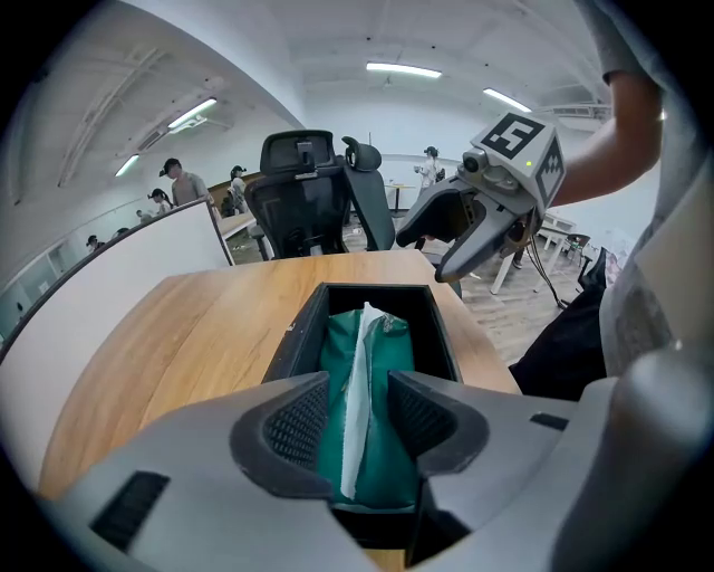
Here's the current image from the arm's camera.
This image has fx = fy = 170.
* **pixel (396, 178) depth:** 3.490 m
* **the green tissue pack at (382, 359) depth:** 0.126 m
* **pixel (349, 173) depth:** 0.631 m
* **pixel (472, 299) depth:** 1.351 m
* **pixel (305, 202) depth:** 0.724 m
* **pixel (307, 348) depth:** 0.138 m
